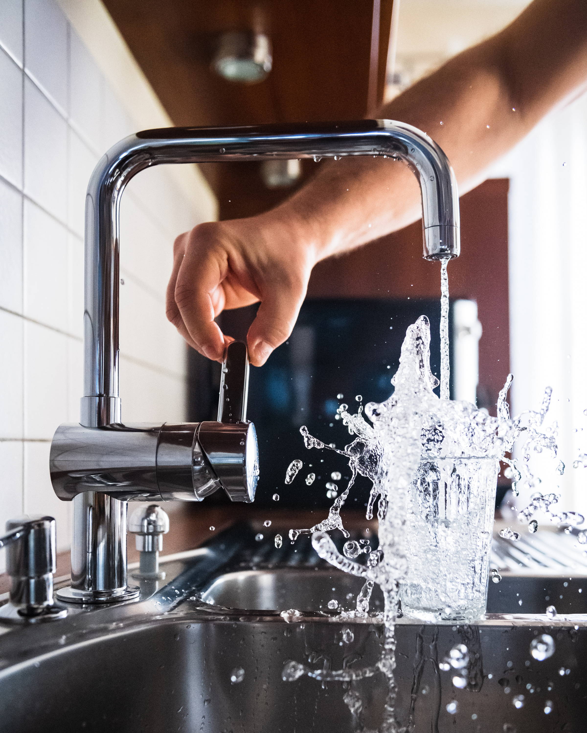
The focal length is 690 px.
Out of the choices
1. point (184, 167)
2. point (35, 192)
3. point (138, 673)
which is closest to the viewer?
point (138, 673)

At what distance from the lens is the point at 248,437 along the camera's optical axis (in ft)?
1.65

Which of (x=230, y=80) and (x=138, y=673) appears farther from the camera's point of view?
(x=230, y=80)

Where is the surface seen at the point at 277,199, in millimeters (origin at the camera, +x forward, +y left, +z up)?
(1006, 24, 246)

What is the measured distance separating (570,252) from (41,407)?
859 millimetres

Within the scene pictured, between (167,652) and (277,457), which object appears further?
(277,457)

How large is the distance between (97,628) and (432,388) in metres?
0.54

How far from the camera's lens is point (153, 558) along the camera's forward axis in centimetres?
65

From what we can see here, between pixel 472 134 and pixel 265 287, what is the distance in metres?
0.46

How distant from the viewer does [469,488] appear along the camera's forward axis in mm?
562

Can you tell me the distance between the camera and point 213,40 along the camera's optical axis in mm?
977

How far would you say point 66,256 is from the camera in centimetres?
77

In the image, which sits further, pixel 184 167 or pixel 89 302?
pixel 184 167

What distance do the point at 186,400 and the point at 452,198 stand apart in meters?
0.56

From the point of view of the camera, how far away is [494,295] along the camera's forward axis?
3.53 ft

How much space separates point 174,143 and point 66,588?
37 cm

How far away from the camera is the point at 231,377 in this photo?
0.58 metres

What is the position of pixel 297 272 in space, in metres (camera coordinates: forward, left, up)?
(0.78, 0.00, 0.11)

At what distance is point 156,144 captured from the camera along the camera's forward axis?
550mm

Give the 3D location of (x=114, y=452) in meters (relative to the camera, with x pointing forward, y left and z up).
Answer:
(0.50, 0.13, -0.06)

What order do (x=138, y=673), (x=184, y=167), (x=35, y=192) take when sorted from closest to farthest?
(x=138, y=673) → (x=35, y=192) → (x=184, y=167)

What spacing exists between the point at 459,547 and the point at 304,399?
0.53m

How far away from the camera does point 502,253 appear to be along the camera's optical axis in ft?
3.53
